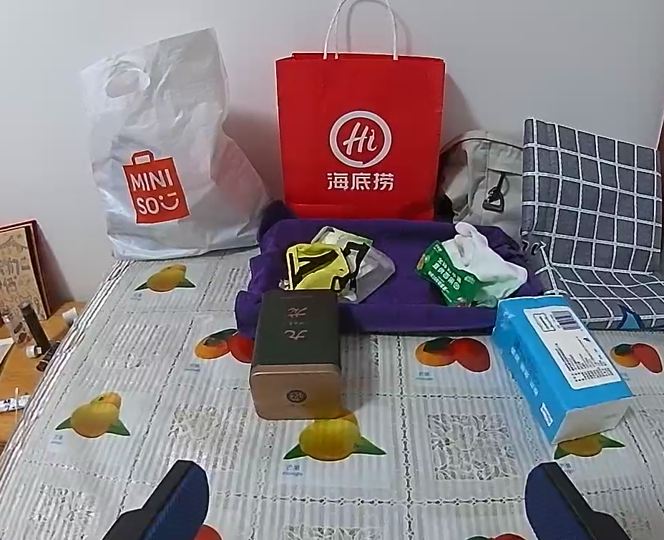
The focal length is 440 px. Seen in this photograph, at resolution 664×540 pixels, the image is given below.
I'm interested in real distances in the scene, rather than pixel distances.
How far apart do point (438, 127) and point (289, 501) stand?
0.509 metres

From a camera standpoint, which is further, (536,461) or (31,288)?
(31,288)

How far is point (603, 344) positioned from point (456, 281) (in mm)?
209

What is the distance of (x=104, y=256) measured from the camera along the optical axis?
32.68 inches

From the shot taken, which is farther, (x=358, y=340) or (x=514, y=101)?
(x=514, y=101)

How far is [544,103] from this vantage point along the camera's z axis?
67.4 cm

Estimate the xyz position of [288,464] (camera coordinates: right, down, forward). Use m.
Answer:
(-0.039, 0.164, 0.348)

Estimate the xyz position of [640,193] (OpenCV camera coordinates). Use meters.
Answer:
(0.483, -0.145, 0.574)

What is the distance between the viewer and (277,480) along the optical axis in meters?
0.334

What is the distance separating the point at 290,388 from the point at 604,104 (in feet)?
2.415

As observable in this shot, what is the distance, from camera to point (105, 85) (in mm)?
481

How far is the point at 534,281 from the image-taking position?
20.39 inches

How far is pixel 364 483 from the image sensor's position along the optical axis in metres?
0.331

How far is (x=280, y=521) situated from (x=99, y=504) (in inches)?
6.57

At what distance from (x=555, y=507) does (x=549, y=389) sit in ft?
1.018

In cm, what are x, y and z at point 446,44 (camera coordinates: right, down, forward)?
(17.3, -37.5, 63.4)

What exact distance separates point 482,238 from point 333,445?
12.71 inches

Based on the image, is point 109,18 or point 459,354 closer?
point 459,354

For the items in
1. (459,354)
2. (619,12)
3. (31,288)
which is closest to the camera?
(459,354)

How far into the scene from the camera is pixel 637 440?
1.136 feet

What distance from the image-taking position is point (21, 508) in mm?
292

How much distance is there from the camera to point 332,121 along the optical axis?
1.942 ft

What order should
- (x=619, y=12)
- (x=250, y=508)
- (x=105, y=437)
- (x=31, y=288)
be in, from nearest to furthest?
(x=250, y=508) < (x=105, y=437) < (x=619, y=12) < (x=31, y=288)
